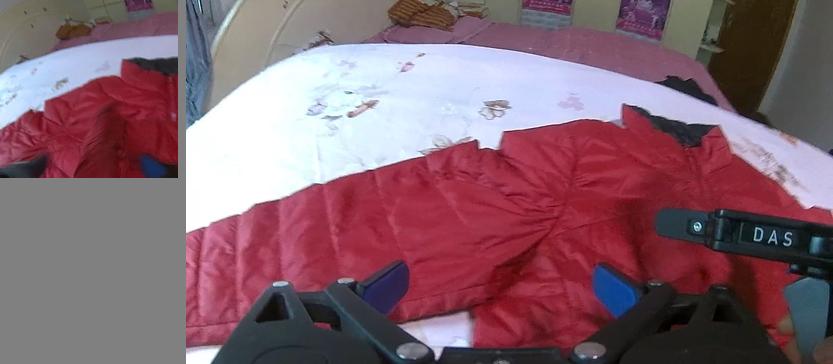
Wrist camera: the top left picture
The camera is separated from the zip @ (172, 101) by 8 in.
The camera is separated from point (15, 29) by 48 in.
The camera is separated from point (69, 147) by 8 in.
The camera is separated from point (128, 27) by 58 in.
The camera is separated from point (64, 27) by 66 in.
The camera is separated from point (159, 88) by 9 in.
